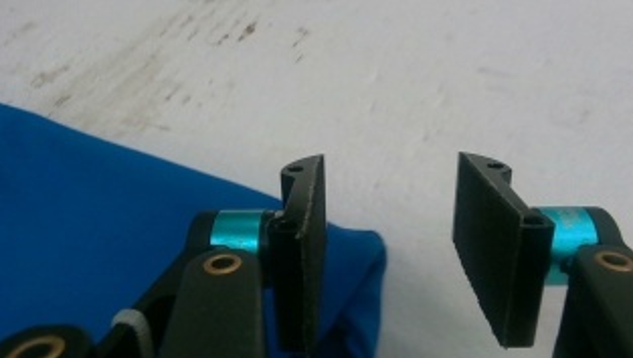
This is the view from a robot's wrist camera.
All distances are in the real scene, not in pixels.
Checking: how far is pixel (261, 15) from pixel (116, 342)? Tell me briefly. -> Around 0.216 meters.
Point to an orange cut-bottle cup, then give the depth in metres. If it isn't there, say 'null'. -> null
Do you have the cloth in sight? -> Yep.
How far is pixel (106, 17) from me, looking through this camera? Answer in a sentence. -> I'd say 0.288 meters.
